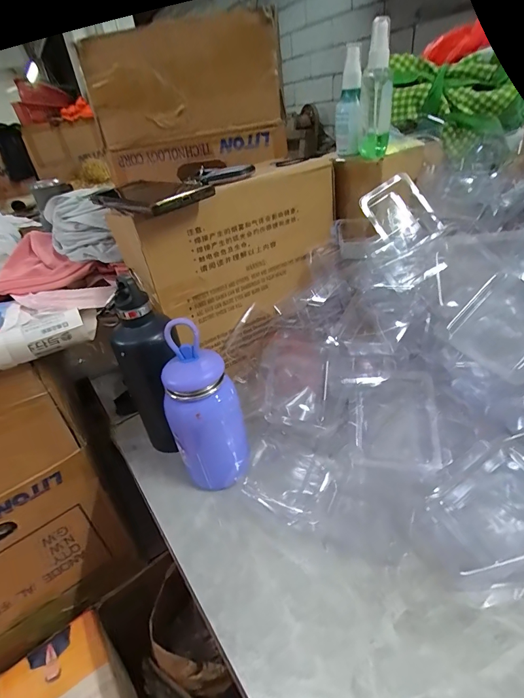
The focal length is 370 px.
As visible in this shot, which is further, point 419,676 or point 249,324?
point 249,324

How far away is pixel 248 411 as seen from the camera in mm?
467

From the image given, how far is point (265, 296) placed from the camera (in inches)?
20.48

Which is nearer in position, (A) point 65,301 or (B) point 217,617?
(B) point 217,617

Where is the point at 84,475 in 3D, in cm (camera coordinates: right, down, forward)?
(-25.5, 18.2, 52.6)

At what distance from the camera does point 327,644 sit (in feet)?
0.922

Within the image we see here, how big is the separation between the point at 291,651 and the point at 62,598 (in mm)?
488

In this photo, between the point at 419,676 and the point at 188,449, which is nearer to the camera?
the point at 419,676

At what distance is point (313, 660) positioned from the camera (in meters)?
0.274

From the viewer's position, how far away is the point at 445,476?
1.162 ft

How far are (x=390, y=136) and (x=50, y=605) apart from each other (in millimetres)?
851

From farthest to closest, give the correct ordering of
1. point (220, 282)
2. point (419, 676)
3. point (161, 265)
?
1. point (220, 282)
2. point (161, 265)
3. point (419, 676)

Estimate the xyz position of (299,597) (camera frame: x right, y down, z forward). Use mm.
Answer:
(32, 208, 310)

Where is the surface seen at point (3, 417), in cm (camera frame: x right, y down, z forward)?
(-29.9, 7.8, 42.1)

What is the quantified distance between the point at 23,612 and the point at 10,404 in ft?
1.186

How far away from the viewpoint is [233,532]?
0.363 meters

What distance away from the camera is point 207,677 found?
1.664 feet

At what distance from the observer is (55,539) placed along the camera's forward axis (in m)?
0.531

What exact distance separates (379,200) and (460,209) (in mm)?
102

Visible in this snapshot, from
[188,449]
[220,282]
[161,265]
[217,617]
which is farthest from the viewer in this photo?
[220,282]

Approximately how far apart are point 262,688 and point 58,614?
0.498 metres

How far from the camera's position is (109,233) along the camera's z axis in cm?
50.5

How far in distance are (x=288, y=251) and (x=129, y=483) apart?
28.56 inches
